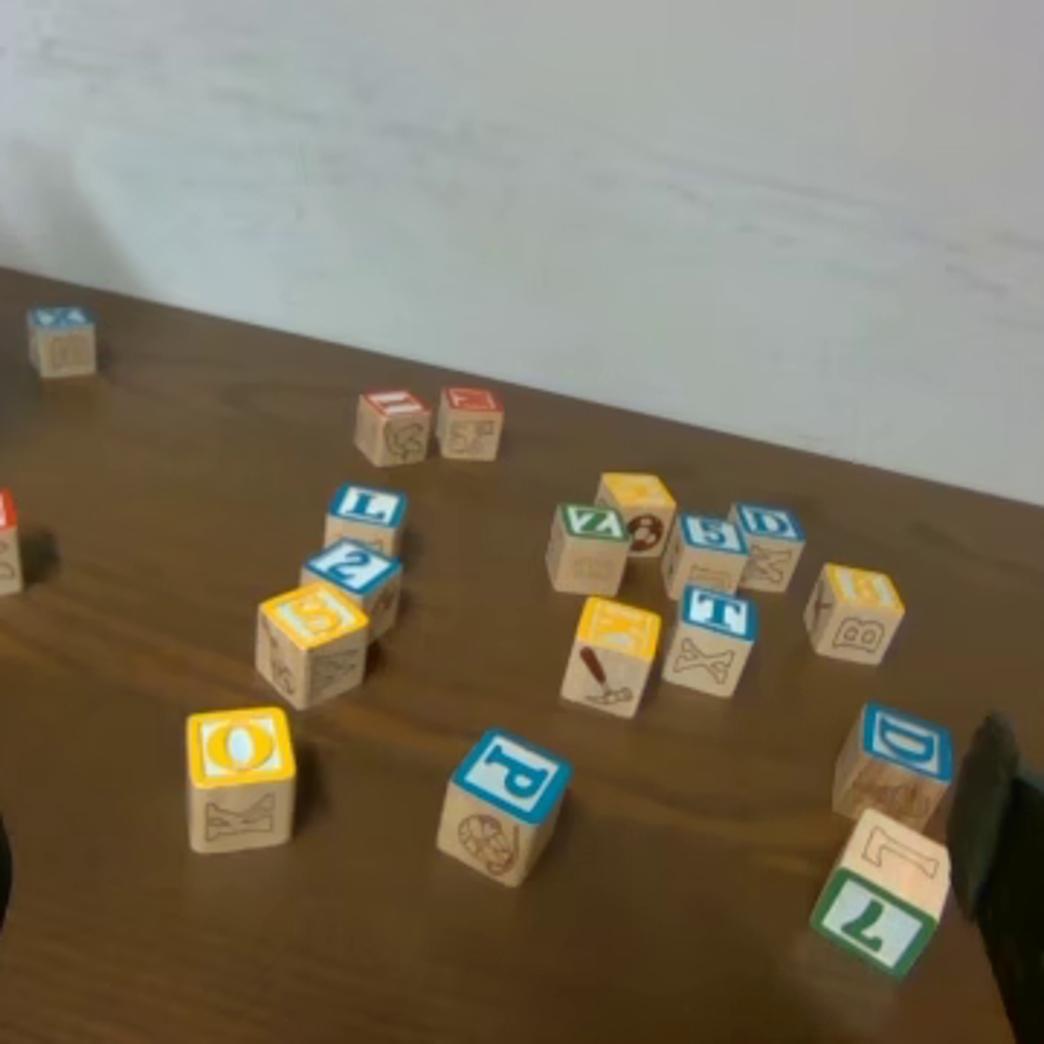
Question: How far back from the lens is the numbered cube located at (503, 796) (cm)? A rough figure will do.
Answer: About 28cm from the camera.

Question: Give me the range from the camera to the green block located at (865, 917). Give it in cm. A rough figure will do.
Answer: Its depth is about 28cm.

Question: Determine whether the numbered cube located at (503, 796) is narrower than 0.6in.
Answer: No

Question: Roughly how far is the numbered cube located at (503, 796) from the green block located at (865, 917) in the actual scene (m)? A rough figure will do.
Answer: Around 0.12m.

